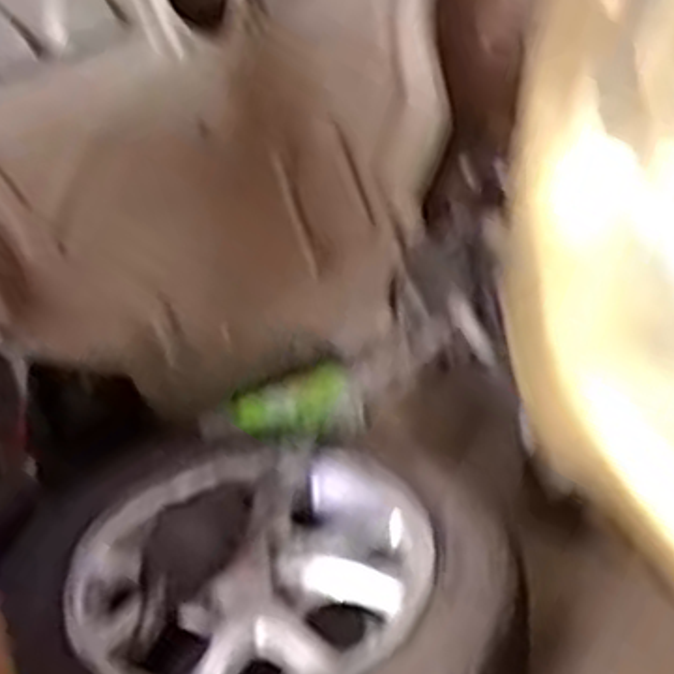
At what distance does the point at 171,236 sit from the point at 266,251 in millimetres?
146

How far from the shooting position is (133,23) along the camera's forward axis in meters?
1.659

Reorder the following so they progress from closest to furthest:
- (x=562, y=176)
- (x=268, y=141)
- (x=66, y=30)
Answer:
(x=562, y=176), (x=66, y=30), (x=268, y=141)

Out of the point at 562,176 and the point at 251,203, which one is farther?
the point at 251,203

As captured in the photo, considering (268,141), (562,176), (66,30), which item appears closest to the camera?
(562,176)

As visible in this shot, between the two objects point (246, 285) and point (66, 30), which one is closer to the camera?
point (66, 30)

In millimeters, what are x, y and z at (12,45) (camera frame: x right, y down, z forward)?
(-389, -348, 1564)

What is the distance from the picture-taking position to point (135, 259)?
1.726 meters

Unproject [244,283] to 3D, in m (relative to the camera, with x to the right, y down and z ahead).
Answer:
(-0.132, -0.076, 1.832)

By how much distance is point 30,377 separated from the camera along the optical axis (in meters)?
1.690

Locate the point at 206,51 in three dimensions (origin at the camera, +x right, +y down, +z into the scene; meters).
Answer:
(-0.170, -0.374, 1.695)

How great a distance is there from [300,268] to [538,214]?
147.3 cm

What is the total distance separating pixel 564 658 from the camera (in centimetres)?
128.5

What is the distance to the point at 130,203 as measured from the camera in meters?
1.697

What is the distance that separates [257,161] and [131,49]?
0.230m

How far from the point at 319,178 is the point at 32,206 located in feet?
1.482

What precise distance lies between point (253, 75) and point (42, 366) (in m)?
0.482

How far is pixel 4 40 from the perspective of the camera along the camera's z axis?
156.2cm

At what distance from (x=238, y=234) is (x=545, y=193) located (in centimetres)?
147.0

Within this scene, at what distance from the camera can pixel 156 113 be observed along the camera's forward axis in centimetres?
169.7

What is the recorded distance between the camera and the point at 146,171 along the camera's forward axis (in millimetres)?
1701

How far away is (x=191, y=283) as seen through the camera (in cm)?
178.8

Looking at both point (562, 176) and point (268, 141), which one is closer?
point (562, 176)
